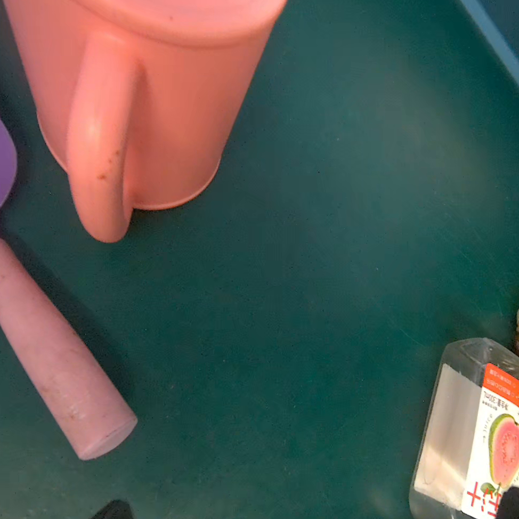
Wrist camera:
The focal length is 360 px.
Say whether the guava-label bottle at (474,452) is less than 100 mm from the pincer tips.
No

